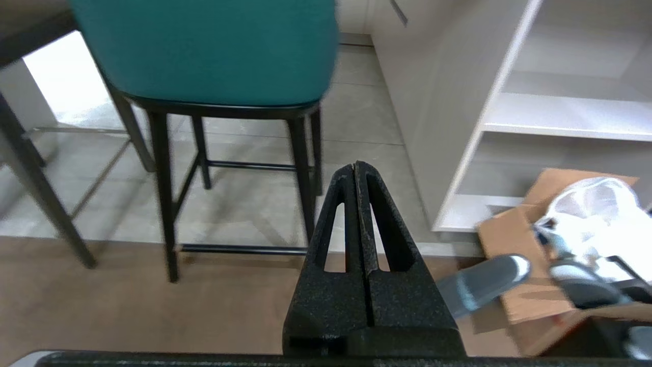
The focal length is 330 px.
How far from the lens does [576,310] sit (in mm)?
657

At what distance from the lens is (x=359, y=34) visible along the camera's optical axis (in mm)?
2320

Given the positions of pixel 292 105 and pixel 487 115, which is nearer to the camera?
pixel 292 105

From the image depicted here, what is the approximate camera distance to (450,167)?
33.68 inches

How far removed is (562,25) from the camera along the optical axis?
90.7 centimetres

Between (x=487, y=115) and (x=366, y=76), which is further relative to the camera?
(x=366, y=76)

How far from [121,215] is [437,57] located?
3.617 ft

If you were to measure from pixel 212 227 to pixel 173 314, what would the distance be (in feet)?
0.95

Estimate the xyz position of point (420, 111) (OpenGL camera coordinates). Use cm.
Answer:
(31.5, 25.1, -113.8)

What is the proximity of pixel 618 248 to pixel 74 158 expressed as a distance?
5.596ft

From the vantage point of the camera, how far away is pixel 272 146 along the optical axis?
1.40 m

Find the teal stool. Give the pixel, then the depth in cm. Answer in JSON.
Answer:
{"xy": [204, 46], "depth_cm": 46.1}

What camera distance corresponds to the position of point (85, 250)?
86.8 cm

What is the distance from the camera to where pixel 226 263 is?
3.113 feet

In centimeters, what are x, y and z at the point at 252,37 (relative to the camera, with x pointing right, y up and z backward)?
(-10.6, 20.3, -45.4)

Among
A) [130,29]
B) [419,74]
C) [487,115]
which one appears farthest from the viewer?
[419,74]

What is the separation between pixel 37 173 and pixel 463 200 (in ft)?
3.67

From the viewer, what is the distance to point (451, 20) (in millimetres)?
885
